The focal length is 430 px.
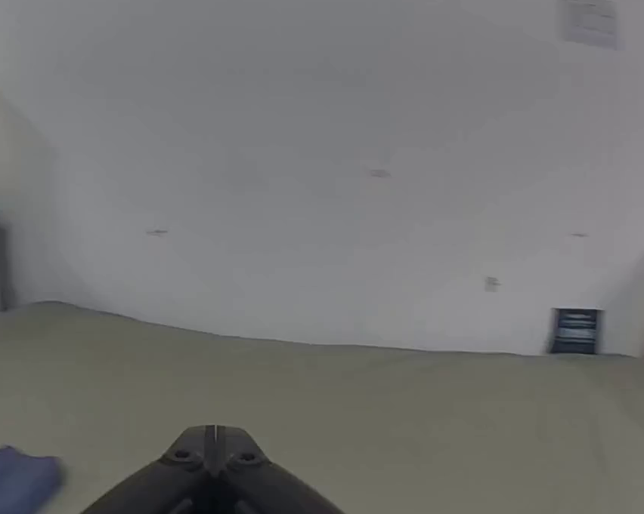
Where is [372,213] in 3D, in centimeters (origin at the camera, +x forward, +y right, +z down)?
(117.2, 13.9, -11.6)

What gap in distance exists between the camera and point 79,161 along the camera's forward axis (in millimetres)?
1190

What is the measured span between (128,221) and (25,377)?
61.1 centimetres

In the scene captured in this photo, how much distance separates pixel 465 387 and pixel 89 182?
121.8 centimetres

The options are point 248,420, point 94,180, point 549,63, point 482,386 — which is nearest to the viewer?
point 248,420

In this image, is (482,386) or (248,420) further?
(482,386)

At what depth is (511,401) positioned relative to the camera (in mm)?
865

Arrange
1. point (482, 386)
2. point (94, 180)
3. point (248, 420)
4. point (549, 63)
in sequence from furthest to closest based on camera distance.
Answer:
point (94, 180)
point (549, 63)
point (482, 386)
point (248, 420)

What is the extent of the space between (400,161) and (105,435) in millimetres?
959

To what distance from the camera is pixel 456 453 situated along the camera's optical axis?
2.235 feet

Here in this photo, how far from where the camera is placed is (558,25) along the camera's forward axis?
1048mm

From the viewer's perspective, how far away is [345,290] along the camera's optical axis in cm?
121.0

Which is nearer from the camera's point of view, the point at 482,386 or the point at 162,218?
the point at 482,386

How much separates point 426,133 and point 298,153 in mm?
355

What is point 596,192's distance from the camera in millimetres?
1126

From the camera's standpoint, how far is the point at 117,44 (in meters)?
1.12

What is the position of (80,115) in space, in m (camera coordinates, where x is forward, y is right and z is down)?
(1.163, -0.752, -0.458)

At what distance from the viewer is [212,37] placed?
1107mm

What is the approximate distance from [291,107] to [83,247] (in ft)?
2.62

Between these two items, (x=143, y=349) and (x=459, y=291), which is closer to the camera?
(x=143, y=349)

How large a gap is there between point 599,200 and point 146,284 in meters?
1.40

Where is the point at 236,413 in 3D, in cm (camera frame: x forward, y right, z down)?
(75.7, -15.1, 29.5)

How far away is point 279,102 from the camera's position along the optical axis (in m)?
1.13
